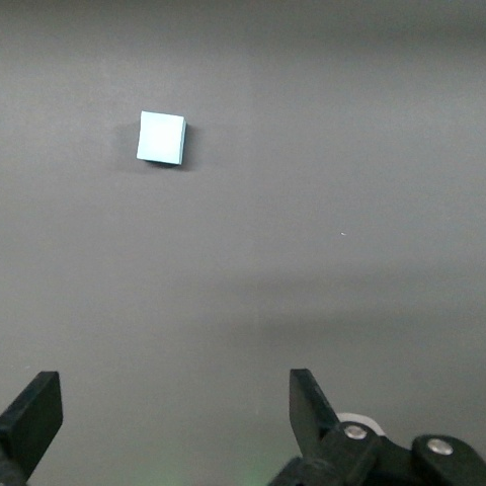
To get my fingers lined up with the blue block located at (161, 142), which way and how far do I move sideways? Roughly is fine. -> 4 cm to the left.
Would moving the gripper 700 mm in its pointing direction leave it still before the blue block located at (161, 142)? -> no
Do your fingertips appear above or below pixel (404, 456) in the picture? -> Above.
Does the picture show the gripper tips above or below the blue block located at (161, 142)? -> Below.
